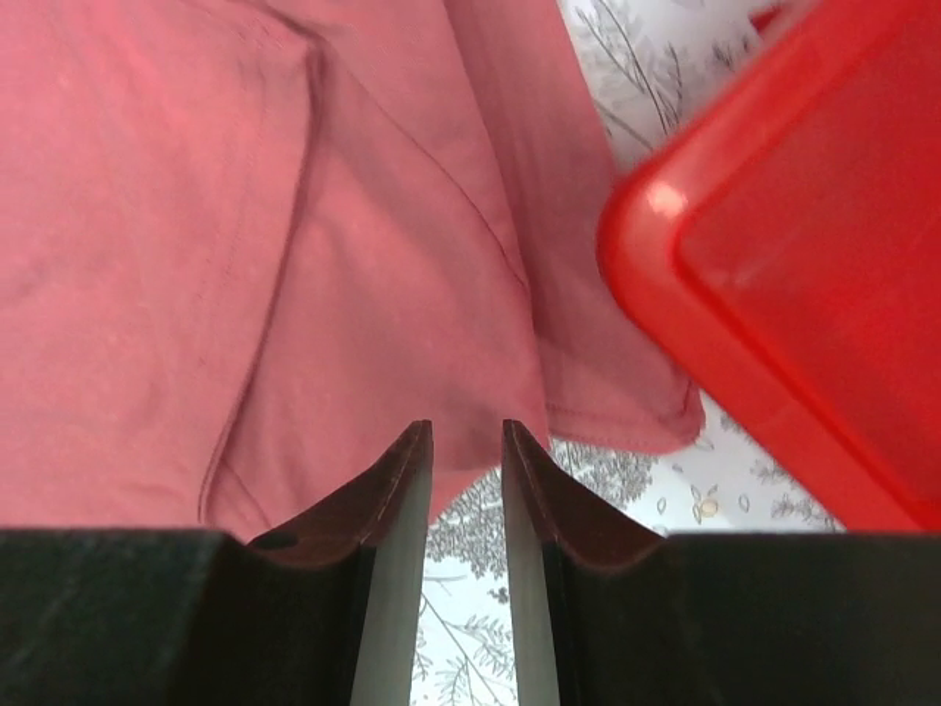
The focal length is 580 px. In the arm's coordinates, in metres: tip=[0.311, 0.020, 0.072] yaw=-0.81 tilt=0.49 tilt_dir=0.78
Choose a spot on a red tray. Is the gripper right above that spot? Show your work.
Red tray: pixel (772, 249)
Where the gripper would land: (468, 362)
Error right in the image ≈ 0.099 m
Error up in the image ≈ 0.037 m
Image right, in the arm's axes = (cos(yaw), sin(yaw)) = (cos(-0.81), sin(-0.81)) = (0.689, -0.724)
Image up, in the arm's axes = (-sin(yaw), cos(yaw)) = (0.724, 0.689)
Move = error right · image right + error up · image up = 0.099 · (0.689, -0.724) + 0.037 · (0.724, 0.689) = (0.095, -0.046) m
Target = tip + move = (0.311, 0.020) + (0.095, -0.046) = (0.406, -0.026) m
Length of the move = √(0.095² + (-0.046)²) = 0.106 m
Lined up (within 0.02 m)? 0.106 ≥ 0.02, so no
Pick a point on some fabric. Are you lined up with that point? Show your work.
Fabric: pixel (299, 221)
Where the gripper would land: (468, 362)
Error right in the image ≈ -0.056 m
Error up in the image ≈ 0.045 m
Image right, in the arm's axes = (cos(yaw), sin(yaw)) = (cos(-0.81), sin(-0.81)) = (0.689, -0.724)
Image up, in the arm's axes = (-sin(yaw), cos(yaw)) = (0.724, 0.689)
Move = error right · image right + error up · image up = -0.056 · (0.689, -0.724) + 0.045 · (0.724, 0.689) = (-0.006, 0.072) m
Target = tip + move = (0.311, 0.020) + (-0.006, 0.072) = (0.305, 0.092) m
Length of the move = √((-0.006)² + 0.072²) = 0.072 m
Lined up (within 0.02 m)? 0.072 ≥ 0.02, so no
